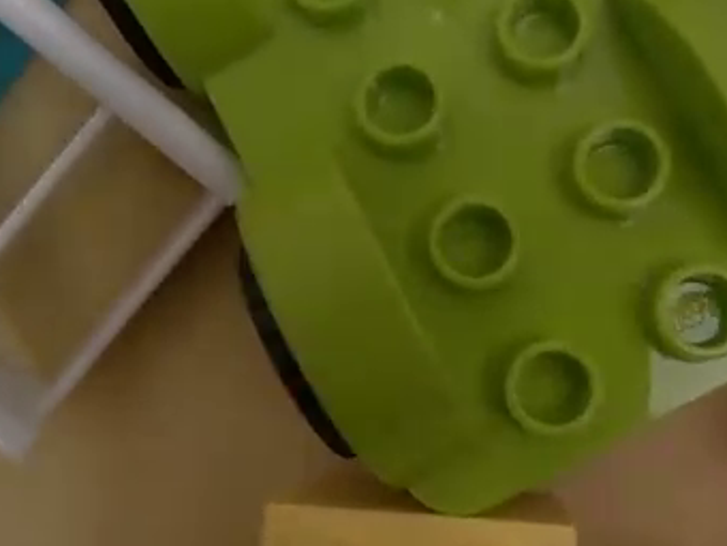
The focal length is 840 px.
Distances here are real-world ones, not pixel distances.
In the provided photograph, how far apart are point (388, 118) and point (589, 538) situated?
0.06 meters

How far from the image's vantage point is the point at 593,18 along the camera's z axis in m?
0.09

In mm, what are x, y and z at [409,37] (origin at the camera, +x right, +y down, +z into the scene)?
(5, -25, 92)

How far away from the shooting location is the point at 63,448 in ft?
0.37

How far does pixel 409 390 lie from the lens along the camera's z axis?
0.08 m

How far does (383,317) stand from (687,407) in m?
0.04

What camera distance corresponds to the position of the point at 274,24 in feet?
0.31

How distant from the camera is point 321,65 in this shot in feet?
0.30

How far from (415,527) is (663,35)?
56mm

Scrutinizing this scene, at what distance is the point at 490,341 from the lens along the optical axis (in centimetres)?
8.6

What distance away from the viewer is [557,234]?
86 mm

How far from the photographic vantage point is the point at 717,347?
81 mm

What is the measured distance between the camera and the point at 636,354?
3.31 inches

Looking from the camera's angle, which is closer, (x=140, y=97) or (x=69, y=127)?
(x=140, y=97)

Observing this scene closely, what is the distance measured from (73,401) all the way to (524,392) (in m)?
0.06

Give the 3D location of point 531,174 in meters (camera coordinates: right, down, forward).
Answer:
(0.018, -0.010, 0.088)

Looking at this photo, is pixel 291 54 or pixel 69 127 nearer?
pixel 291 54

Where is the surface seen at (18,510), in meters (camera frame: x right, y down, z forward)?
(-0.046, 0.032, 0.113)

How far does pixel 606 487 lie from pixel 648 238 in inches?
1.33

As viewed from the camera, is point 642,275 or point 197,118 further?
point 197,118
